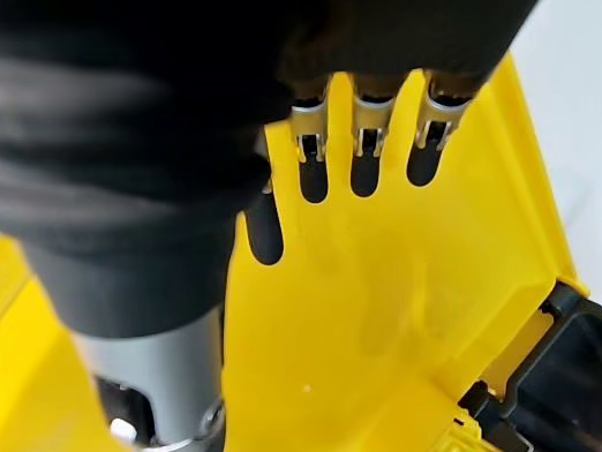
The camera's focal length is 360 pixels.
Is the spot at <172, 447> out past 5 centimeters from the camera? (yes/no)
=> Yes.
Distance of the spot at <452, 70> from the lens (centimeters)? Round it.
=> 8 centimeters.
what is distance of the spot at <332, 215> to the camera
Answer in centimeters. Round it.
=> 19 centimeters.
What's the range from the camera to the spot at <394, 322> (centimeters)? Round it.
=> 23 centimeters.
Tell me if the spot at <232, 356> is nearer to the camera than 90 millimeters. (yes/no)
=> No.
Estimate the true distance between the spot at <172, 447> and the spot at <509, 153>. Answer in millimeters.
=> 232 millimeters.
